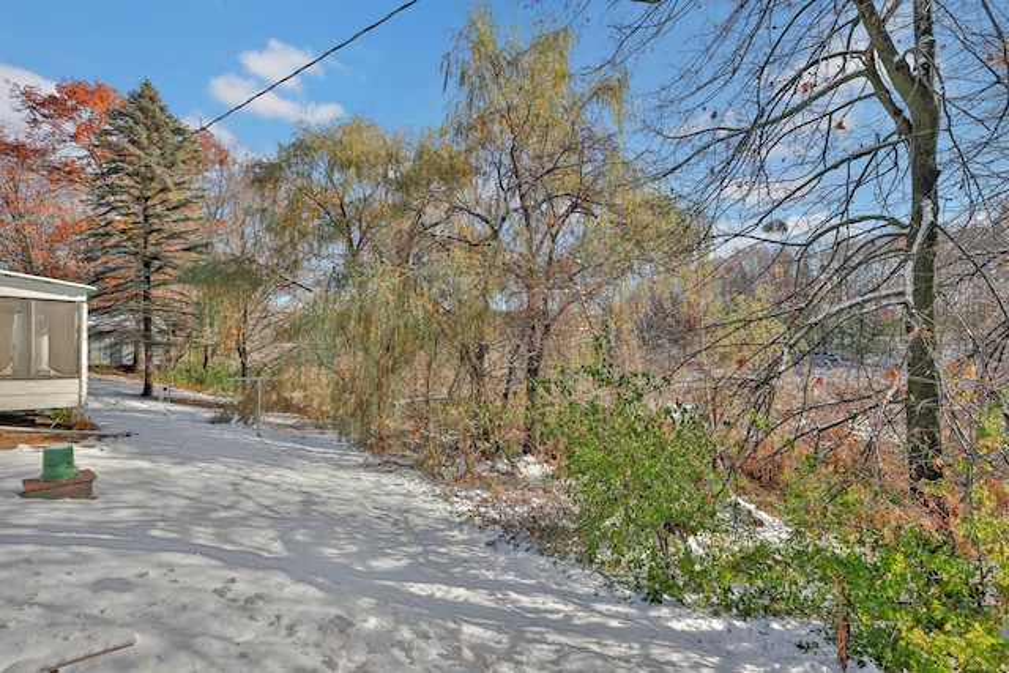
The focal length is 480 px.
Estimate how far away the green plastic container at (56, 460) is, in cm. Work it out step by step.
Edge pixels: (58, 444), (58, 481)
Actual size ≈ 26.6 cm
Apparent size = 481 - 444 = 37 px
Depth = focal length · actual size / apparent size = 480 · 26.6 / 37 = 345.1 cm
